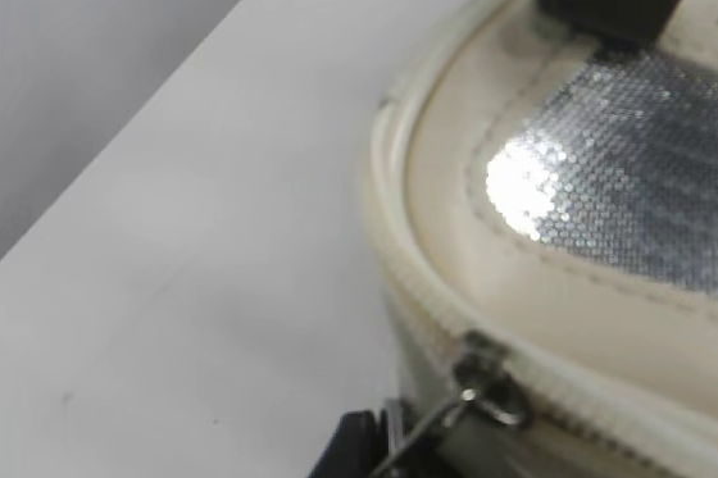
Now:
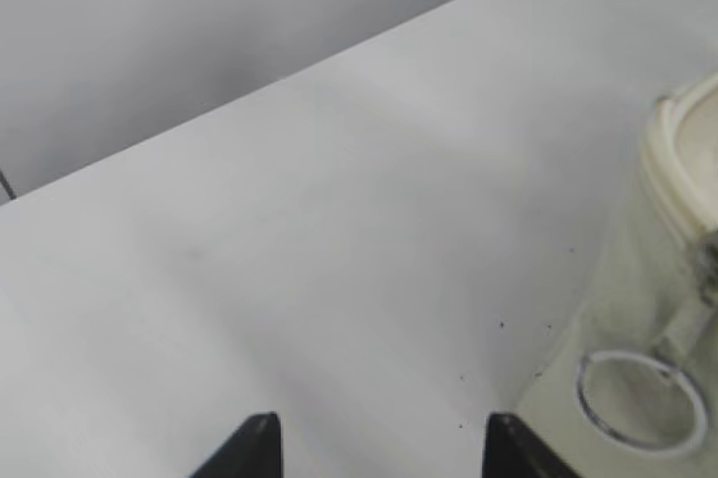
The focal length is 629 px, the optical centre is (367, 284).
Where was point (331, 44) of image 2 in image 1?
[167, 66]
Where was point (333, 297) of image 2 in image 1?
[226, 384]
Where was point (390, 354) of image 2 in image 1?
[303, 431]
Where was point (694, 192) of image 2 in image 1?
[428, 278]
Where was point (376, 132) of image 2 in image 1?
[227, 160]
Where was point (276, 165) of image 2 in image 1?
[129, 244]
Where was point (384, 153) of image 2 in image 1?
[241, 181]
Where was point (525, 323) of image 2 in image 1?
hidden
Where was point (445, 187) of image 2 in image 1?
[317, 197]
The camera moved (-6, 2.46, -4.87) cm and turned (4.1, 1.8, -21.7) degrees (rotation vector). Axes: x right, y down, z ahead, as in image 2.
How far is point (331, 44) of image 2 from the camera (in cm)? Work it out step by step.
Same point in image 1: (167, 66)
Lens distortion: small
With the camera's turn undone = (167, 66) rotated by (-4.1, -1.8, 21.7) degrees = (236, 52)
Disparity in x = 236 − 331 = -95 px
Pixels from centre = 236 − 367 = -131 px
Depth = (focal length × move right − pixels from centre × move ahead) / disparity = (629 × (-6) − (-131) × (-4.87)) / (-95) = (-3774 − 637.97) / (-95) = -4411.97 / (-95) = 46.4 cm
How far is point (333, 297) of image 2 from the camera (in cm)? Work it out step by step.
Same point in image 1: (226, 384)
Lens distortion: small
With the camera's turn undone = (226, 384) rotated by (-4.1, -1.8, 21.7) degrees = (168, 366)
Disparity in x = 168 − 333 = -165 px
Pixels from centre = 168 − 367 = -199 px
Depth = (focal length × move right − pixels from centre × move ahead) / disparity = (629 × (-6) − (-199) × (-4.87)) / (-165) = (-3774 − 969.13) / (-165) = -4743.13 / (-165) = 28.7 cm
